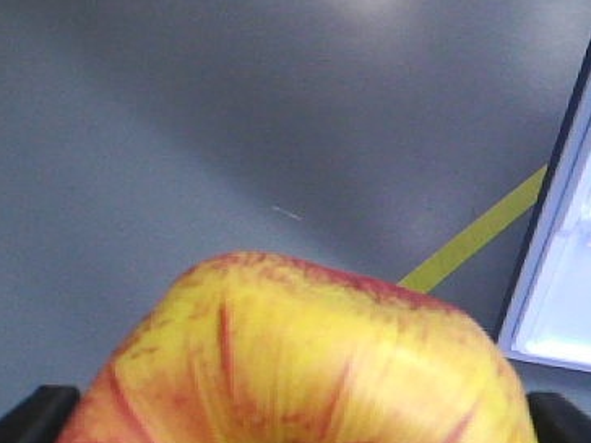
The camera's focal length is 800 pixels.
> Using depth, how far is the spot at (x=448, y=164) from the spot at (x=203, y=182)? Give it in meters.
Roughly 0.54 metres
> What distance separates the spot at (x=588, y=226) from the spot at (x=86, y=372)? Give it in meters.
Roughly 0.84 metres
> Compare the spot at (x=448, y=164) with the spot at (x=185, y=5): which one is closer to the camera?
The spot at (x=448, y=164)
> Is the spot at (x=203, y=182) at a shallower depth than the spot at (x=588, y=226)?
Nope
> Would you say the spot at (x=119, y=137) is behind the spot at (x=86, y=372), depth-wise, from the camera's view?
Yep
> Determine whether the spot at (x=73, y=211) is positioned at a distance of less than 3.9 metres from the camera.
Yep
